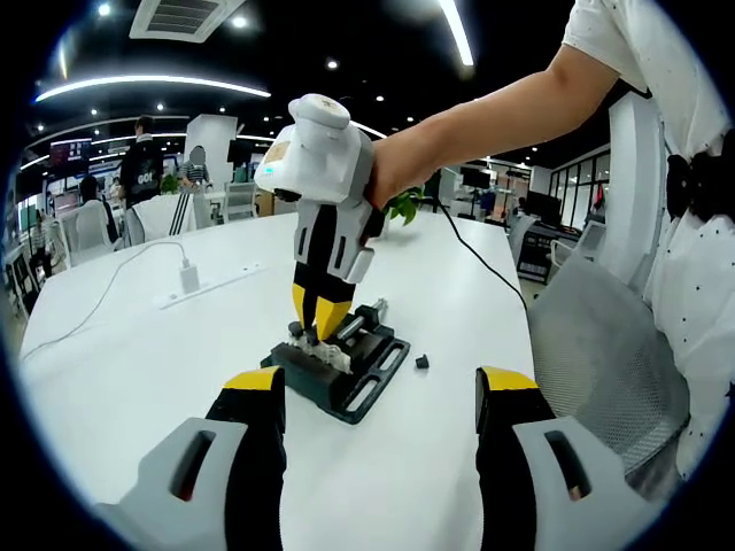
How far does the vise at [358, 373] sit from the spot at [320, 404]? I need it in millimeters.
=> roughly 57 mm
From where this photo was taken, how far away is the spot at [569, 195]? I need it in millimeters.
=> roughly 4124 mm
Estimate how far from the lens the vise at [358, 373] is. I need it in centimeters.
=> roughly 25.0 cm
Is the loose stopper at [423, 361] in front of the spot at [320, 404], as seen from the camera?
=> no
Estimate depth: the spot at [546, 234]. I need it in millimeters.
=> roughly 2361 mm
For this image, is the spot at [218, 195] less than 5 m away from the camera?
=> yes
